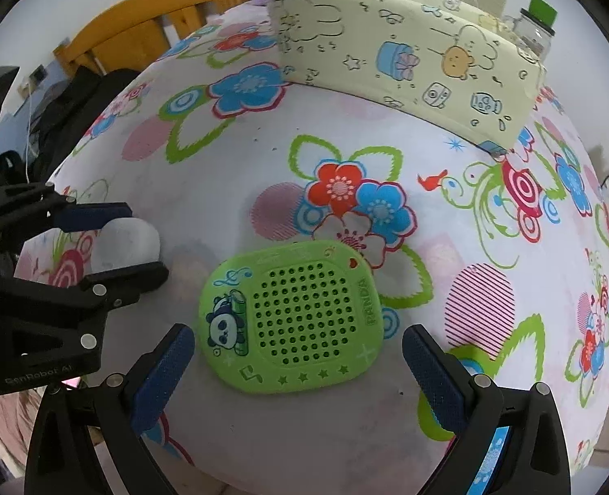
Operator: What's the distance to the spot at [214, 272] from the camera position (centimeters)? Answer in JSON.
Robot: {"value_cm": 12.6}
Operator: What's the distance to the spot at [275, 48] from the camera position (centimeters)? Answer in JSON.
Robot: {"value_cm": 22.7}
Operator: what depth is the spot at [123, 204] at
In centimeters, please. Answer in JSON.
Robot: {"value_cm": 14.0}
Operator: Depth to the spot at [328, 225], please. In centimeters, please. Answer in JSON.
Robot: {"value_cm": 14.1}
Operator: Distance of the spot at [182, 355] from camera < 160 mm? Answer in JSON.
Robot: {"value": true}
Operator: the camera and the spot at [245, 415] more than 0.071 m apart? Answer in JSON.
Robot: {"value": true}
